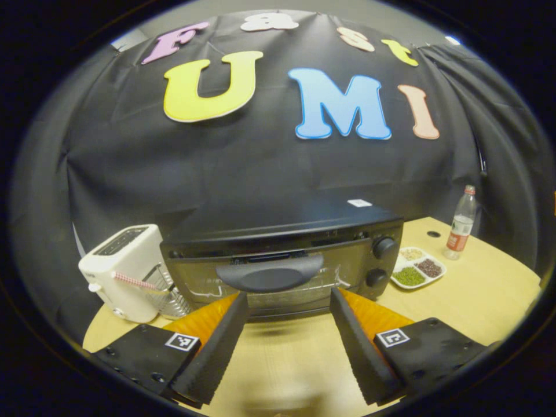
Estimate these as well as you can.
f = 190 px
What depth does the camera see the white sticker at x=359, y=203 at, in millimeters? 314 millimeters.
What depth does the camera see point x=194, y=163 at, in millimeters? 502 millimeters.
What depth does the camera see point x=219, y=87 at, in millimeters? 454 millimeters.
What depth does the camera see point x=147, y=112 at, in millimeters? 425 millimeters.
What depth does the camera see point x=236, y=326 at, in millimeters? 103 millimeters.
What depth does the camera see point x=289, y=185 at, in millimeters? 563 millimeters.
